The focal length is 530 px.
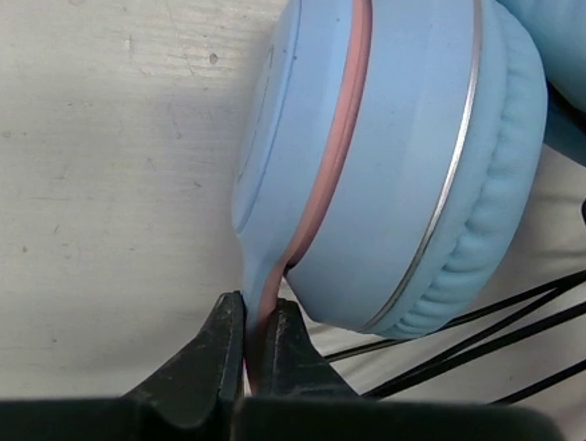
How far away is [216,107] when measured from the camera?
6.48 inches

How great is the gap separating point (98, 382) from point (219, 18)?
0.125m

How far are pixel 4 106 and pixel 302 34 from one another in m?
0.098

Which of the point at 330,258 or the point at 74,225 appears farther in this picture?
the point at 74,225

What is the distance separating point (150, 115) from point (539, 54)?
10.7cm

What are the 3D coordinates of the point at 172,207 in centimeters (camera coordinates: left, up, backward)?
(3.8, 0.4, -16.8)

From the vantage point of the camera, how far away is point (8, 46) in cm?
15.0

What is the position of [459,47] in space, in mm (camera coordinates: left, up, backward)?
(-31, 32, -99)

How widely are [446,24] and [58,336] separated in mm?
146

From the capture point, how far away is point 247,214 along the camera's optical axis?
116mm

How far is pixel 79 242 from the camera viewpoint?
16.4 centimetres

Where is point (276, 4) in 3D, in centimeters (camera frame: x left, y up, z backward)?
(0.5, 6.5, -16.2)

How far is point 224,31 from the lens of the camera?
161 millimetres

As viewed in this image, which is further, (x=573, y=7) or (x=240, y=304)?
(x=240, y=304)

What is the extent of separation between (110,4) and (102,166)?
0.047 metres

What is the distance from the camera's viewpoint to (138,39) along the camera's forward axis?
6.17 inches

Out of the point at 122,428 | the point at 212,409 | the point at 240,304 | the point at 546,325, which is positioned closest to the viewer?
the point at 122,428

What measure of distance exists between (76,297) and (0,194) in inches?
1.54

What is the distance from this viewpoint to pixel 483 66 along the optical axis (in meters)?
0.099

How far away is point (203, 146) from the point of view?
0.545 ft

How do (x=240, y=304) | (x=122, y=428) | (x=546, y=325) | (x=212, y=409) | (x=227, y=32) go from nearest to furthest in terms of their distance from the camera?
(x=122, y=428), (x=212, y=409), (x=240, y=304), (x=227, y=32), (x=546, y=325)

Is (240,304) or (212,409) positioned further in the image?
(240,304)

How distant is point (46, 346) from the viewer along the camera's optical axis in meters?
0.168
